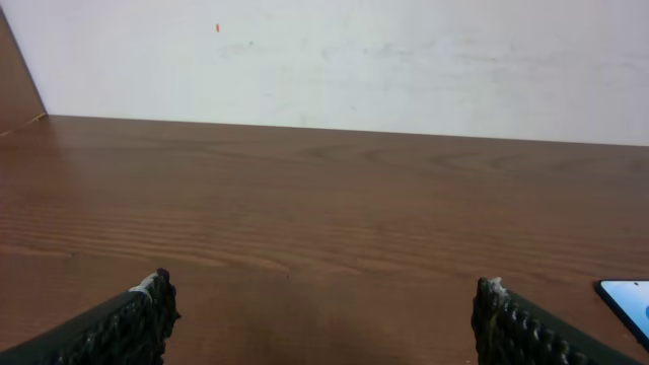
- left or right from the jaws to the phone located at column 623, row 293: Right.
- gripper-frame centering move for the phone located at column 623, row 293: 0.270 m to the right and 0.149 m down.
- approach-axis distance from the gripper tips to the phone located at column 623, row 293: 0.153 m.
